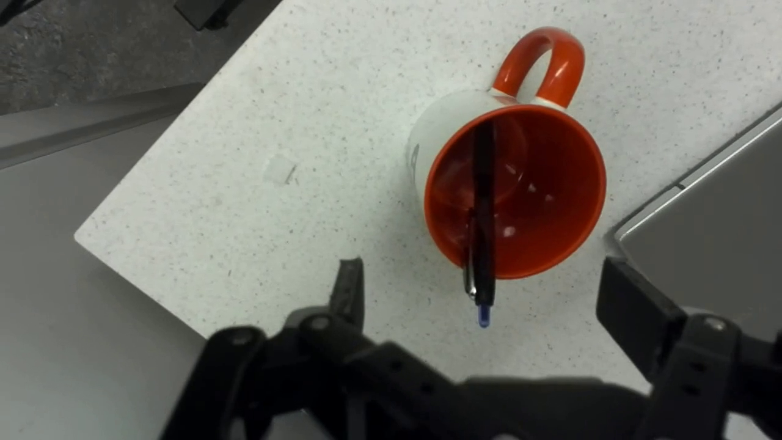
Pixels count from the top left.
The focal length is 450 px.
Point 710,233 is 0.7 inches above the work surface.
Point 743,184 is 0.7 inches above the work surface.
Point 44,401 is 2.0 inches above the work surface.
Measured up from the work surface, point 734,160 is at 0.7 inches.
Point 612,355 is 0.0 inches above the work surface.
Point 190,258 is 0.0 inches above the work surface.
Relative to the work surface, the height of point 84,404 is 1.5 inches.
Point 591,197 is 3.5 inches above the work surface.
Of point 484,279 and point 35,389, point 35,389 is lower.
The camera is 11.4 inches above the work surface.
